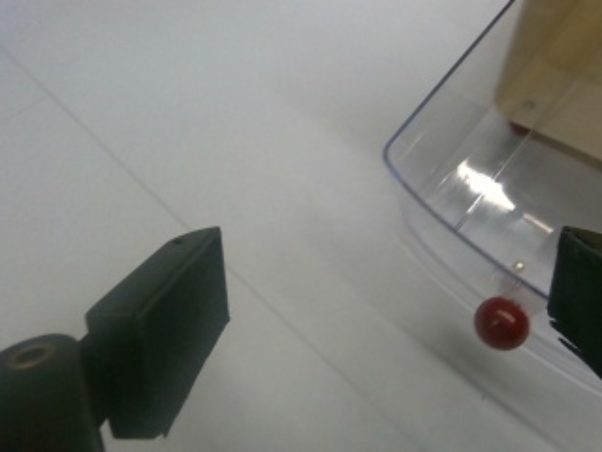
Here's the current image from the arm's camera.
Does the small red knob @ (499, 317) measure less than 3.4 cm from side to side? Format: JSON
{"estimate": true}

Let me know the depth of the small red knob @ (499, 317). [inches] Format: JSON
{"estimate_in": 5}

